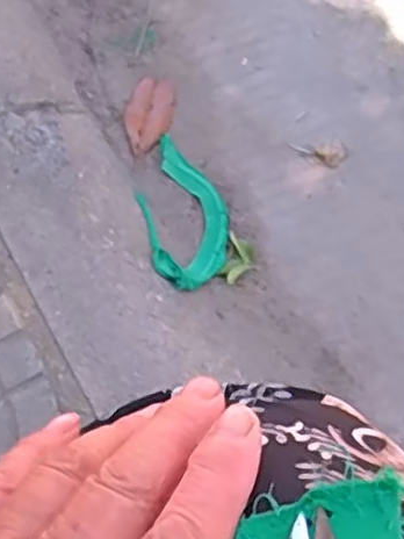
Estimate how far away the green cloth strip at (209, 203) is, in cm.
84.8
